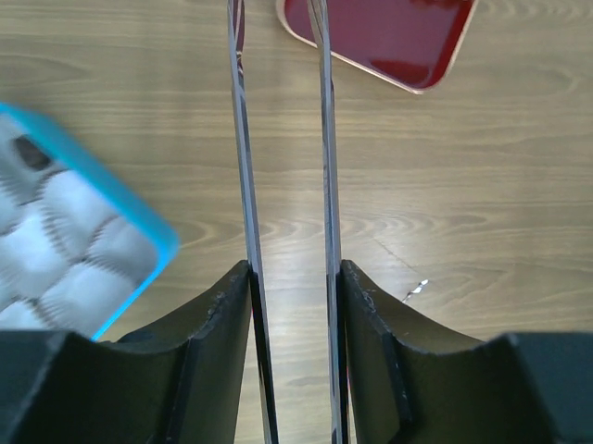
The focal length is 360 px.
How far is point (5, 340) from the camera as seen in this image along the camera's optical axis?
0.034m

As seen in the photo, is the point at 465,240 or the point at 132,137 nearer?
the point at 132,137

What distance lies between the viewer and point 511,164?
14.59 inches

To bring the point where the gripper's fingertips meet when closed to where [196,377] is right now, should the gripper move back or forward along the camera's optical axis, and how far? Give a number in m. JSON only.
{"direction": "back", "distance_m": 0.080}

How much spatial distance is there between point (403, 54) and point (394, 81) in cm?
3.5

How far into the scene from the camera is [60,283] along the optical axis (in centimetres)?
31.2

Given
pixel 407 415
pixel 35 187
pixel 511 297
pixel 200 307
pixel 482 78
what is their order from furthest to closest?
1. pixel 511 297
2. pixel 482 78
3. pixel 35 187
4. pixel 200 307
5. pixel 407 415

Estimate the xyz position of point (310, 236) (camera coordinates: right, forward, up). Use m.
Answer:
(0.011, 0.357, -0.011)

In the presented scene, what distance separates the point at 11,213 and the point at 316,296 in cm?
27.9

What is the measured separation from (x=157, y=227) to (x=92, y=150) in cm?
9.6

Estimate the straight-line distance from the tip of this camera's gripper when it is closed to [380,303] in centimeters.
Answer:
5.8

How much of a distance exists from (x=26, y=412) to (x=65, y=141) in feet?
1.096

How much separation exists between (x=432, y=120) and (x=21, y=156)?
0.369m

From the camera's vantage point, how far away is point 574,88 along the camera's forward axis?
14.46 inches

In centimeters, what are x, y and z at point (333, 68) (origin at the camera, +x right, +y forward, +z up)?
(3.1, 33.9, 14.7)

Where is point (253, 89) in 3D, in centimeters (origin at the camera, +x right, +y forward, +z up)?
(-4.3, 33.3, 12.6)

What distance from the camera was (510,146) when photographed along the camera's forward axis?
1.207ft

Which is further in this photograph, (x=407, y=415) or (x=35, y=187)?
(x=35, y=187)

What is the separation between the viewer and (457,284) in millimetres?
380

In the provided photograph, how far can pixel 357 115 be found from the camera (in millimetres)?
347

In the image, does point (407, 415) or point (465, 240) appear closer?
point (407, 415)

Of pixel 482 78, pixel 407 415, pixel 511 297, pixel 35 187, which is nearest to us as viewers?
pixel 407 415

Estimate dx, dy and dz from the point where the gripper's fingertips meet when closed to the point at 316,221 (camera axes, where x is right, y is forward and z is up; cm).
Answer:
(1.8, 20.6, 2.1)

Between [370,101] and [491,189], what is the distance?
6.14 inches

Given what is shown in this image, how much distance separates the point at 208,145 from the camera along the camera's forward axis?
33.5 centimetres

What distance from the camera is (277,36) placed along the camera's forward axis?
33.0 cm

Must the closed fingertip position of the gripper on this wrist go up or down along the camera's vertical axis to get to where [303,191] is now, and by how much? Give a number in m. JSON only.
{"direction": "up", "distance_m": 0.050}
